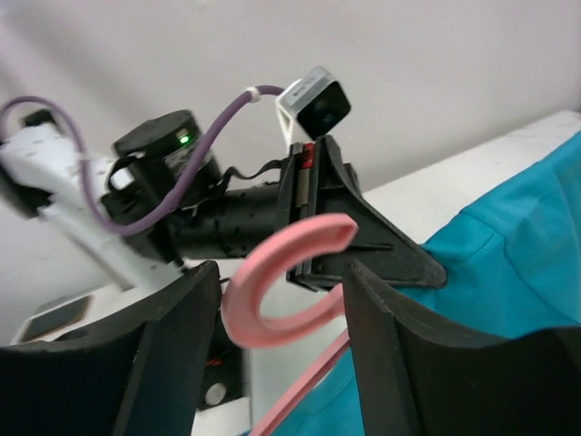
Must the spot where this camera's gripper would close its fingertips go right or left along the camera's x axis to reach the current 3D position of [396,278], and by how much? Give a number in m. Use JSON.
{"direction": "right", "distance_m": 0.064}

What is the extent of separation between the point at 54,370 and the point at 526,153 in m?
0.754

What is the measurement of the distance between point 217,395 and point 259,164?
0.434 metres

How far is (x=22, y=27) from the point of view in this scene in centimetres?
57.3

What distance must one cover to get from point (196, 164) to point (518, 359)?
22.7 centimetres

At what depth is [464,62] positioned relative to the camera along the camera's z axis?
0.653 m

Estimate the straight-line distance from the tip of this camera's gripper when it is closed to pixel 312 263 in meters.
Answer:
0.066

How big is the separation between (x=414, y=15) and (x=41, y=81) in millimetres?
656

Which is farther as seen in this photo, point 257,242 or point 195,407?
point 257,242

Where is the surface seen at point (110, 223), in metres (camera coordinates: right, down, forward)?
(-0.156, 0.003, 0.307)

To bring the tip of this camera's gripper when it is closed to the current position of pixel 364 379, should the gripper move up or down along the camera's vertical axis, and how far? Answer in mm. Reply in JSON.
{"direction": "down", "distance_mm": 29}

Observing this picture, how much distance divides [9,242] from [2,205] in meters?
0.100

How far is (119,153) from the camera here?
23.7cm

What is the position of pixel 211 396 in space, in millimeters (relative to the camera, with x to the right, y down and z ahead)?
(-111, 243, 493)

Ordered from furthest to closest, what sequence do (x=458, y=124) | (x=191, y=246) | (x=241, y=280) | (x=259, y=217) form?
1. (x=458, y=124)
2. (x=191, y=246)
3. (x=259, y=217)
4. (x=241, y=280)

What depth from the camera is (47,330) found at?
80.4cm

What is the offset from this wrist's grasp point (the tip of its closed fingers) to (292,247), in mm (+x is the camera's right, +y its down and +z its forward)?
(5, -7, 10)

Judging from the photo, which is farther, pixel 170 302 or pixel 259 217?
pixel 259 217

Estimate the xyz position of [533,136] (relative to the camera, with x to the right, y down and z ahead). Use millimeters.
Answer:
(451, -157, 664)

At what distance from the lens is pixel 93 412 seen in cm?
6.1

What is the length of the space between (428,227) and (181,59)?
0.510m

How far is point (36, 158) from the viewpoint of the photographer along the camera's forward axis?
1.211 feet

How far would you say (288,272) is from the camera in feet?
0.719

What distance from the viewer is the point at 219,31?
23.63 inches

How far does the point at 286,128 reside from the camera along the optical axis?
0.266 metres

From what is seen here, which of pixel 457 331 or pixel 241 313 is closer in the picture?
pixel 457 331

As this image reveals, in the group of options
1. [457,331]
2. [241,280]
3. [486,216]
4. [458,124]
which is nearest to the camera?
[457,331]
